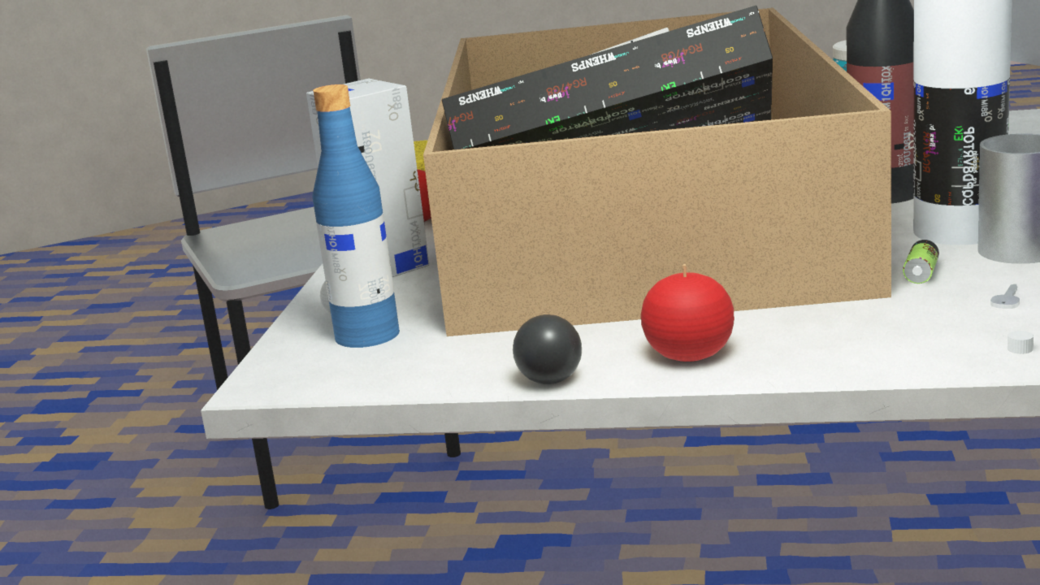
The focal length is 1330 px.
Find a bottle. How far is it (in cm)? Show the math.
Position in the image: (351, 230)
Opposite edges: (329, 85), (369, 346)
Size in the image = sqrt((369 - 329)^2 + (346 - 85)^2) = 264 px
Actual size: about 23.6 cm
Depth = focal length * actual size / size in the image = 1330 * 23.6 / 264 = 118.9 cm
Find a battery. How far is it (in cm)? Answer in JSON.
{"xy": [920, 262], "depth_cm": 120.6}
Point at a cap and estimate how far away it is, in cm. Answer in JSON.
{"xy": [1020, 342], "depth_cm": 104.9}
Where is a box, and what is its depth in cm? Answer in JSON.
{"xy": [628, 88], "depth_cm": 122.6}
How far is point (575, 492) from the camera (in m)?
2.518
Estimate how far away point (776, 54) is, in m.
1.658
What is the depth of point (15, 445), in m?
2.973
